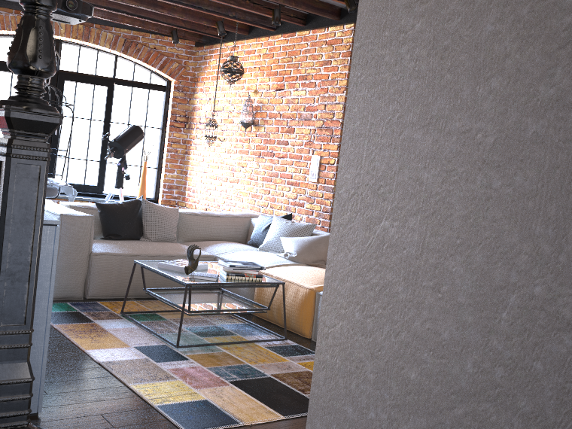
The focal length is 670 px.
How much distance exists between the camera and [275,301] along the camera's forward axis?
4.94 metres

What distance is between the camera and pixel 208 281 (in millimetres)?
4209

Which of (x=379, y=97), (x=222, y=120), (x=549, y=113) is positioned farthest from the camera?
(x=222, y=120)

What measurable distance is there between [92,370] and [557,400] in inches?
127

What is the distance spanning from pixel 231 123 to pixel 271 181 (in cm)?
109

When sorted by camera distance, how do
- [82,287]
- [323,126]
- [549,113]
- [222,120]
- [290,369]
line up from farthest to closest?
[222,120]
[323,126]
[82,287]
[290,369]
[549,113]

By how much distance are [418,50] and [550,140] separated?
199mm

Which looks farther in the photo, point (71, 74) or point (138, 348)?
point (71, 74)

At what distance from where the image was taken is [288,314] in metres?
4.81

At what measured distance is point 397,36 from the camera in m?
0.77

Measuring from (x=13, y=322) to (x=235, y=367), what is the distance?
1.65m

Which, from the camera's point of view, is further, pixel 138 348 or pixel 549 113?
pixel 138 348

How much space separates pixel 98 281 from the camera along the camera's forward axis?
5070 millimetres

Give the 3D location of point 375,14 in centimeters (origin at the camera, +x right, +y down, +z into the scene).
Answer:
(11, -24, 80)

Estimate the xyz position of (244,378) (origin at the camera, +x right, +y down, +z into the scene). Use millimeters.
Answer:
(-227, 893, 3633)

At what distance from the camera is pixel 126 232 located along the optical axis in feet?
18.7

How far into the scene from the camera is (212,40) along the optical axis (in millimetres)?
8084

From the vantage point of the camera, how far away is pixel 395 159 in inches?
30.1

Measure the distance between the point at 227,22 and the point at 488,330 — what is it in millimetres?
7035

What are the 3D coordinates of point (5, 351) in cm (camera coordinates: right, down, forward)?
(-101, 49, 239)

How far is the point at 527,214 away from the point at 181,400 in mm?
2815

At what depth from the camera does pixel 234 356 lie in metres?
4.03

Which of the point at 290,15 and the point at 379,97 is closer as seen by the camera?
the point at 379,97
